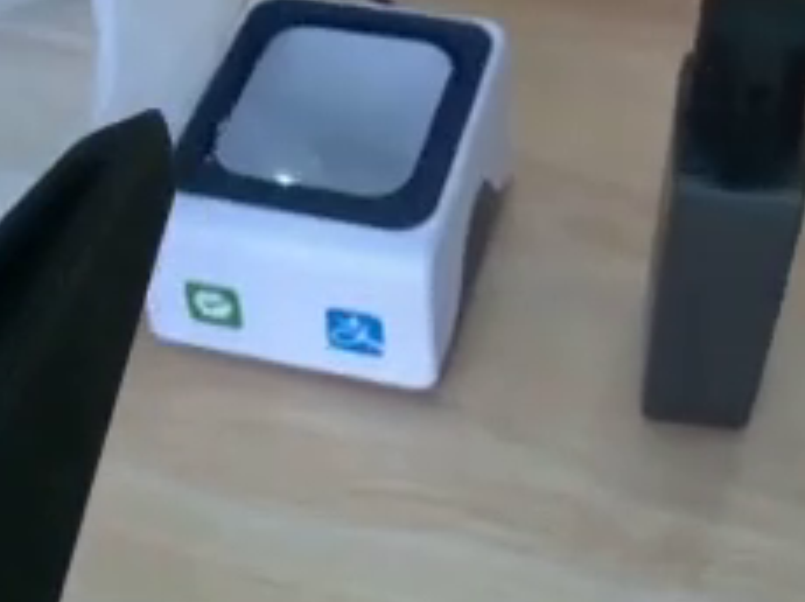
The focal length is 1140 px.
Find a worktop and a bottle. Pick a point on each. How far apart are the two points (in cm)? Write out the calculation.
Worktop: at (575, 579), depth ≈ 33.1 cm
Bottle: at (715, 264), depth ≈ 31.0 cm
Difference across the image ≈ 10.0 cm
Depth difference = 33.1 - 31.0 = 2.1 cm
Total distance = sqrt(difference across the image^2 + depth difference^2) = sqrt(10.0^2 + 2.1^2) = 10.2 cm
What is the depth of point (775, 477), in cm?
35.8
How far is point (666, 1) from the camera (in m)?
0.55
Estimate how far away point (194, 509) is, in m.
0.34
